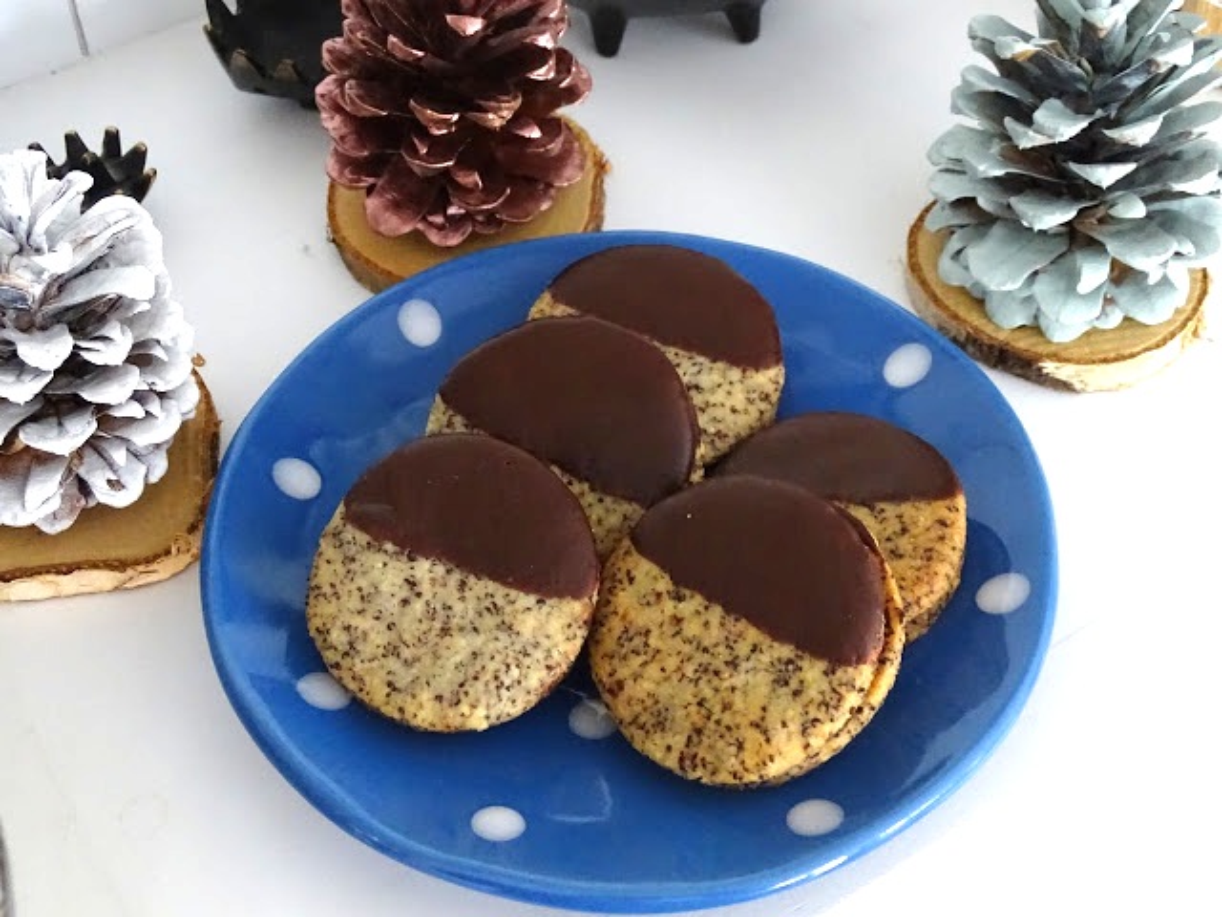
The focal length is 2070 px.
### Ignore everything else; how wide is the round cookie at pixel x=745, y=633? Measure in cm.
roughly 6.3 cm

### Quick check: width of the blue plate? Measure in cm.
roughly 18.0 cm

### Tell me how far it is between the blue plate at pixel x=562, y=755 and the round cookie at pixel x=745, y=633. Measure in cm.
roughly 4.9 cm

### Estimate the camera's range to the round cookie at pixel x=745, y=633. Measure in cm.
roughly 42.6 cm

